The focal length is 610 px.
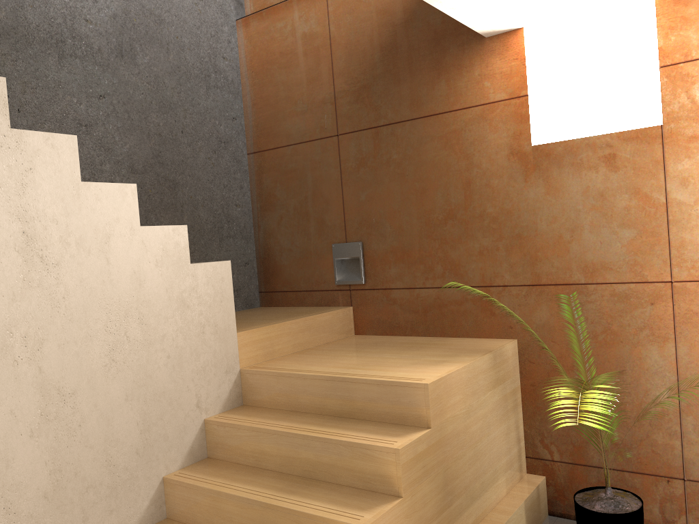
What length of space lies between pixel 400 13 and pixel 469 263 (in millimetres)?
1485

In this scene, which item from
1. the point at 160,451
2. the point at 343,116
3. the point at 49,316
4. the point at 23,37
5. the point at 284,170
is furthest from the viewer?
the point at 284,170

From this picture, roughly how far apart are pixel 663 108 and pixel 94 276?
2.56m

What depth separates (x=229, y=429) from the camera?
2708mm

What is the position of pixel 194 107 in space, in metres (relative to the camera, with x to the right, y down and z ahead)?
(-0.99, -0.99, 3.87)

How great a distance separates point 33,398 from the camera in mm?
2173

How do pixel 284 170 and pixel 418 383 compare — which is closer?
pixel 418 383

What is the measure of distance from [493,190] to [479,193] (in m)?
0.08

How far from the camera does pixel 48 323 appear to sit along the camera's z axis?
7.32ft

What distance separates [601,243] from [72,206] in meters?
2.36

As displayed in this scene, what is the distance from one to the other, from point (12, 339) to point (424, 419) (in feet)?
5.09

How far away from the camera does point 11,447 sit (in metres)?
2.11

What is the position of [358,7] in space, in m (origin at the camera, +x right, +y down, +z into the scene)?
(0.06, -1.52, 3.63)

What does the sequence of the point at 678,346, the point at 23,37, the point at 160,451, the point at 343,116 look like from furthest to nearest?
the point at 343,116, the point at 23,37, the point at 678,346, the point at 160,451

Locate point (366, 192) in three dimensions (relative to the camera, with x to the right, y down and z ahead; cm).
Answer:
(10, -42, 369)

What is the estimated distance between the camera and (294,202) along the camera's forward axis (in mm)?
4023

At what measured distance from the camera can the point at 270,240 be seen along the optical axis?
417 cm

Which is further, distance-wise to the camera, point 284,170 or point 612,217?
point 284,170

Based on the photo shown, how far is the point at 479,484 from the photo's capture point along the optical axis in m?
2.73

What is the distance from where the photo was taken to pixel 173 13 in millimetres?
3769

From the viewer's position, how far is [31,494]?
2.15 meters

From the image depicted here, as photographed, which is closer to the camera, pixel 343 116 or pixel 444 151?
pixel 444 151

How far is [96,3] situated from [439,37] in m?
1.90
